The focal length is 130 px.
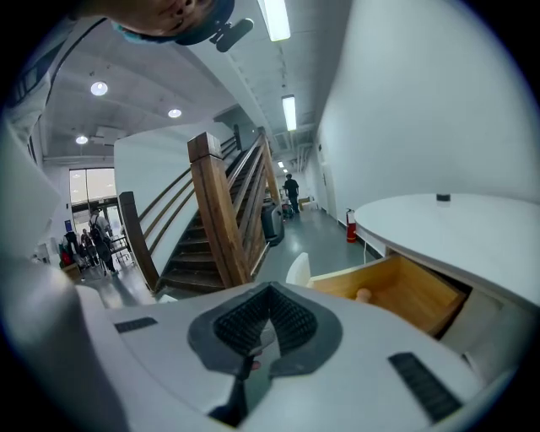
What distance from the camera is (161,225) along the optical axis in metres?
1.510

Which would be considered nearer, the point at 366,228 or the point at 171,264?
the point at 366,228

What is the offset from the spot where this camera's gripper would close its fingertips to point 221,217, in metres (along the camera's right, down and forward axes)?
(-0.278, -0.063, 0.592)

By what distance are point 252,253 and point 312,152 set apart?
11.632 feet

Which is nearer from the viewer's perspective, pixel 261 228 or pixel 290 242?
pixel 261 228

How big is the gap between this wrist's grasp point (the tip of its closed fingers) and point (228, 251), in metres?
0.701

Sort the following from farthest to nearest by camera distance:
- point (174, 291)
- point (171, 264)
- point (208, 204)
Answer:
point (171, 264) → point (174, 291) → point (208, 204)

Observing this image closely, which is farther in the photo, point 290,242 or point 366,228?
point 290,242

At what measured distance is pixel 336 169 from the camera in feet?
6.488

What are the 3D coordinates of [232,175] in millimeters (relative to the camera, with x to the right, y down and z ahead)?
(-316, -349, 980)

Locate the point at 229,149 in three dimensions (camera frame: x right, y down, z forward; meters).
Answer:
(-1.314, -2.151, 3.567)

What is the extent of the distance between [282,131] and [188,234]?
304.9cm

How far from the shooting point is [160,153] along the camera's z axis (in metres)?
1.539

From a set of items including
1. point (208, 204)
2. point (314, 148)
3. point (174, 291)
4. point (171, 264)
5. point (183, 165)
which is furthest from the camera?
point (314, 148)

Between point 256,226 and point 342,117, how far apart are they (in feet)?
5.817

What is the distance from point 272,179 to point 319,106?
170.6cm

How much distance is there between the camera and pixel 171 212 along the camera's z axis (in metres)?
1.704

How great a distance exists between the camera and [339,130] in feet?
4.696

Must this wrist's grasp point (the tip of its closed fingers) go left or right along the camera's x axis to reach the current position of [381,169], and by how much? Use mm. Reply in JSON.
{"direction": "right", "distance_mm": 932}

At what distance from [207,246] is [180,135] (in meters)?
2.233

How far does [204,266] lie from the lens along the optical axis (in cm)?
129.0

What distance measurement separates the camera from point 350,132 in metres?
1.176

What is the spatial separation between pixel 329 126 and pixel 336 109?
0.466 metres

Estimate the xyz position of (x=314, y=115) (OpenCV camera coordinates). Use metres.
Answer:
(0.959, -2.328, 2.315)

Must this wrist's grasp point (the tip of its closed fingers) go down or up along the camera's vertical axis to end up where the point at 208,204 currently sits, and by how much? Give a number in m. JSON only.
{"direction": "up", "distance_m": 0.137}

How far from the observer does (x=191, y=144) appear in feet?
2.083

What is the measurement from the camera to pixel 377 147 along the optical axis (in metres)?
0.805
